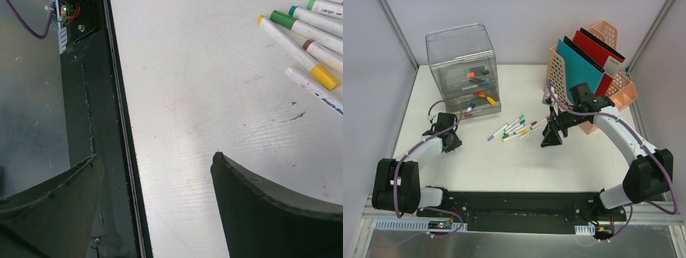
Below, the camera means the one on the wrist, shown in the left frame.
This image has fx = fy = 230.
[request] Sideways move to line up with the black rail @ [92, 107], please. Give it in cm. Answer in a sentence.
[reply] The left/right displacement of the black rail @ [92, 107] relative to the tool tip is 12.4 centimetres left.
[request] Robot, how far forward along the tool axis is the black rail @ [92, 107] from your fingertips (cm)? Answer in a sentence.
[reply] Along the gripper's pointing direction, the black rail @ [92, 107] lies ahead of the fingertips by 22.8 centimetres.
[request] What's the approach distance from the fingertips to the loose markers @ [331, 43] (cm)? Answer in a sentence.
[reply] The gripper's remaining advance to be level with the loose markers @ [331, 43] is 15.0 centimetres.
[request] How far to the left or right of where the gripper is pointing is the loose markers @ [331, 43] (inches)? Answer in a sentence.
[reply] Centering the tool tip on the loose markers @ [331, 43] calls for a sideways translation of 7.4 inches right.
